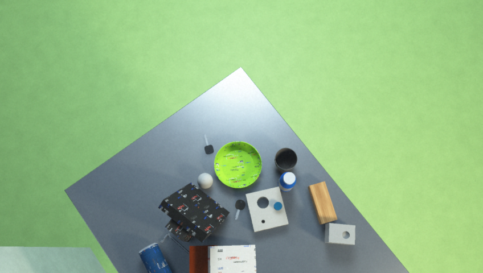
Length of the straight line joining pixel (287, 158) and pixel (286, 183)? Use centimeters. Roughly 13.2 cm.
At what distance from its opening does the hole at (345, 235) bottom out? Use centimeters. Roughly 0.7 cm.
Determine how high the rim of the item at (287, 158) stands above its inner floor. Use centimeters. Roughly 4.9 cm.
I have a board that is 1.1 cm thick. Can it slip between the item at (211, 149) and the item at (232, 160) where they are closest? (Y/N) Y.
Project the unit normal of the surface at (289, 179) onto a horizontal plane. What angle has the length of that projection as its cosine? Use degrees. Roughly 90°.
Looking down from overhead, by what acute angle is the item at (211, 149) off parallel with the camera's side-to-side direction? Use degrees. Roughly 75°.
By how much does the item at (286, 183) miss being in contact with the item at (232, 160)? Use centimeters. Roughly 5.4 cm.
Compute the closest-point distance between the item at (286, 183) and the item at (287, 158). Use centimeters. Roughly 0.9 cm.
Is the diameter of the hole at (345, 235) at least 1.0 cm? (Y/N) Y.
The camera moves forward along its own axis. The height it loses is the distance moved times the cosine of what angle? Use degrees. Roughly 15°.
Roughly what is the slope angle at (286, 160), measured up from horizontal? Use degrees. Roughly 0°.
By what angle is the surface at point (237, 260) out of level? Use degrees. Roughly 23°.
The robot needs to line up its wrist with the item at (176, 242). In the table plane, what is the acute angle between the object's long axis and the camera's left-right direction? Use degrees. Roughly 40°.
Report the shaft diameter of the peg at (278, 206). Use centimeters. Roughly 2.2 cm.
